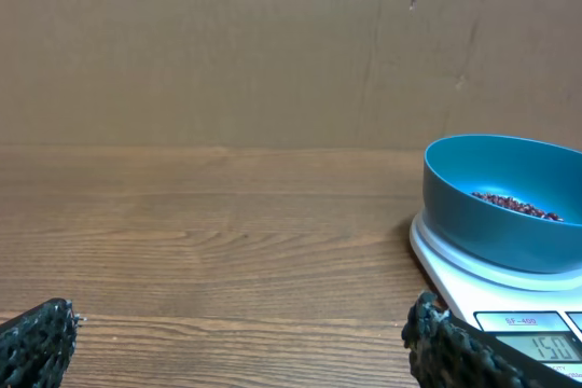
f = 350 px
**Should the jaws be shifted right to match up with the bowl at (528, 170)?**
Yep

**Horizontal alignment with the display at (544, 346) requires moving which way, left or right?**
right

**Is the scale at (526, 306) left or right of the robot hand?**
right

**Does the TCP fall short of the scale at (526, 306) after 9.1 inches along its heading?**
Nope

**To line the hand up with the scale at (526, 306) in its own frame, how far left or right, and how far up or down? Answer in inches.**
8.9 right, 5.2 down

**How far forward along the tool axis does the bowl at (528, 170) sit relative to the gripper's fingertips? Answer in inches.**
10.7

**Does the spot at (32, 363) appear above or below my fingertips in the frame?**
Below

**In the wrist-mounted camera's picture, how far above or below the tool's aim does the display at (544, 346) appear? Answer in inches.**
5.5 down

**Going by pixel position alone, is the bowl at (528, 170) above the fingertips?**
Yep

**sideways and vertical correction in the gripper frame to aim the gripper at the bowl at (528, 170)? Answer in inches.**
11.8 right, 2.6 down

